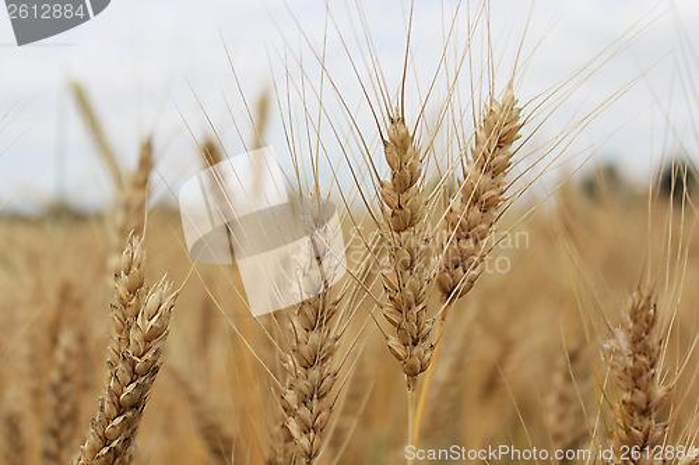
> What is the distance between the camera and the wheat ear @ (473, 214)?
30 cm.
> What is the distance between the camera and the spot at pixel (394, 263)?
29 cm.
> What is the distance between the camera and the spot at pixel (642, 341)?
29 cm.
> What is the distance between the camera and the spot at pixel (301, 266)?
29 cm.
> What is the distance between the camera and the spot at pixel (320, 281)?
29 cm.
